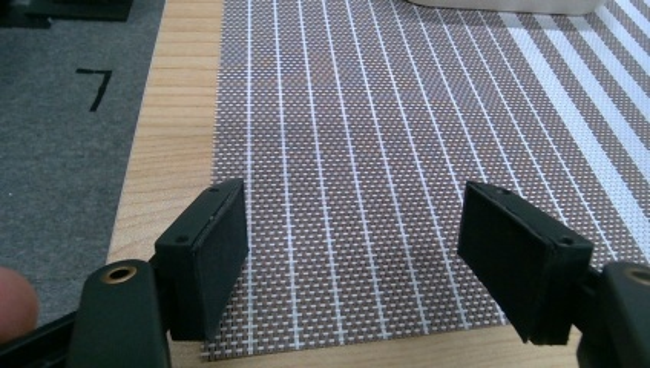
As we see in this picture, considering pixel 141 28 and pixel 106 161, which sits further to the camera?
pixel 141 28

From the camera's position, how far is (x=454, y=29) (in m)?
0.176

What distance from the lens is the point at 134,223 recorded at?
105 mm

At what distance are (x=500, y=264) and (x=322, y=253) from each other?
0.051m

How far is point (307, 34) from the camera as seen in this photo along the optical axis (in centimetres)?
15.9

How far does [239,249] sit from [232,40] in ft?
0.352

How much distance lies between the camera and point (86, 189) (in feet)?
2.580

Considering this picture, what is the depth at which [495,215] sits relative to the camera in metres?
0.079

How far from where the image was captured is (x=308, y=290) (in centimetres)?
10.0

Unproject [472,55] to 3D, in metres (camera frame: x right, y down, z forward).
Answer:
(0.074, -0.064, 0.166)

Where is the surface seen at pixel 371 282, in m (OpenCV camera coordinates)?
(0.014, 0.031, 0.103)

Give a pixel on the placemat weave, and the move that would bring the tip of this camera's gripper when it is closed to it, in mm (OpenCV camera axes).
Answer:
[345, 154], offset (-2, -19, 13)

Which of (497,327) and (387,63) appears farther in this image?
(387,63)

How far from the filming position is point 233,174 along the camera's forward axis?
11.8 centimetres

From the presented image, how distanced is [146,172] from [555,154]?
0.529 ft

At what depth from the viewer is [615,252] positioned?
11.9cm

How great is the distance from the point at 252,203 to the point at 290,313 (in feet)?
0.125

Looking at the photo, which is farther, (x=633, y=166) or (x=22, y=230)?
(x=22, y=230)
